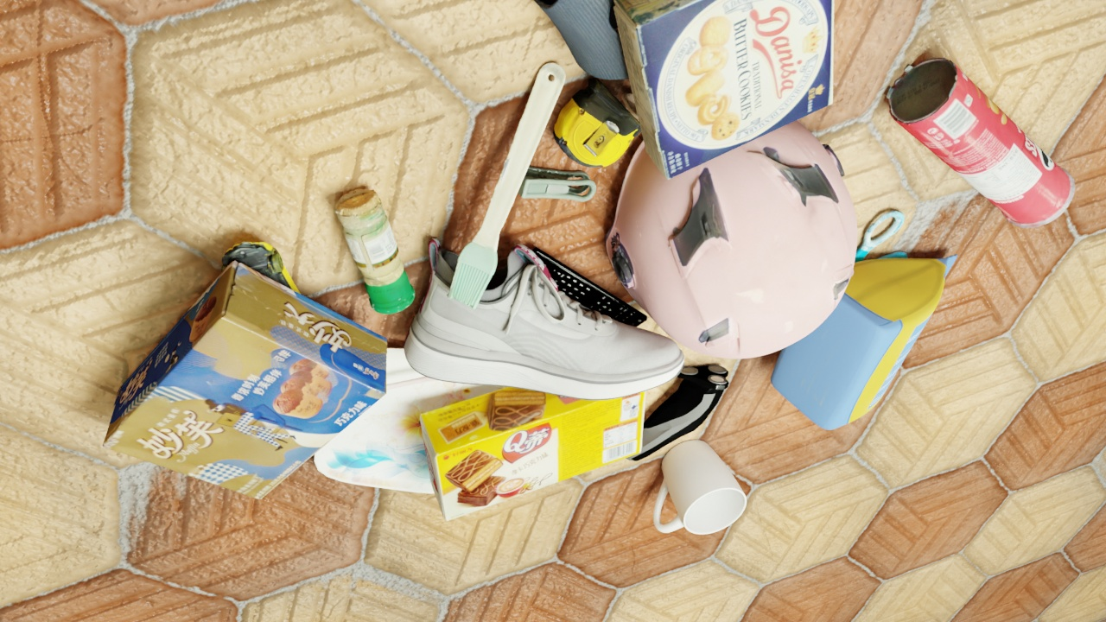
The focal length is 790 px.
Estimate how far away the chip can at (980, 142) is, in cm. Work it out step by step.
Edges: (904, 71), (1057, 217)
Actual size across the view ≈ 21.0 cm
Size in the image = sqrt((1057 - 904)^2 + (217 - 71)^2) = 211 px
Distance = focal length * actual size / size in the image = 790 * 21.0 / 211 = 78.6 cm
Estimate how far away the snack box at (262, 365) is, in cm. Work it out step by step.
Edges: (106, 445), (385, 342)
Actual size across the view ≈ 26.3 cm
Size in the image = sqrt((385 - 106)^2 + (445 - 342)^2) = 297 px
Distance = focal length * actual size / size in the image = 790 * 26.3 / 297 = 70.0 cm
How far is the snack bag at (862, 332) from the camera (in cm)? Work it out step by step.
Edges: (955, 256), (814, 423)
Actual size across the view ≈ 24.5 cm
Size in the image = sqrt((955 - 814)^2 + (423 - 256)^2) = 219 px
Distance = focal length * actual size / size in the image = 790 * 24.5 / 219 = 88.4 cm
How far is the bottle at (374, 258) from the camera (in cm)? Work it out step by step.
Edges: (351, 189), (398, 312)
Actual size across the view ≈ 11.5 cm
Size in the image = sqrt((398 - 351)^2 + (312 - 189)^2) = 132 px
Distance = focal length * actual size / size in the image = 790 * 11.5 / 132 = 68.8 cm
